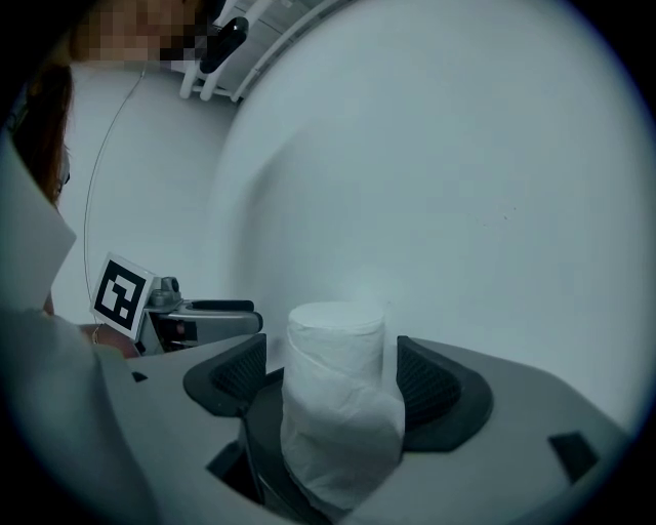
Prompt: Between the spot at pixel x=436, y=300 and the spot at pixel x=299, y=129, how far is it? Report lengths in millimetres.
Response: 306

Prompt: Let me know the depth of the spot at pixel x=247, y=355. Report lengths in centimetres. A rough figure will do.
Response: 6

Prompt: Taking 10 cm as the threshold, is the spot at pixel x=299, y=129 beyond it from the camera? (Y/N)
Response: Y

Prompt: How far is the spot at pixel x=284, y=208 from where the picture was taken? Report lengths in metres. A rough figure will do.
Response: 0.22

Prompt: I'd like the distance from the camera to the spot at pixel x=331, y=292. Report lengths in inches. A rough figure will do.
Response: 6

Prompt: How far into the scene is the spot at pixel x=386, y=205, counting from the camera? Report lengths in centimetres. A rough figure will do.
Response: 12

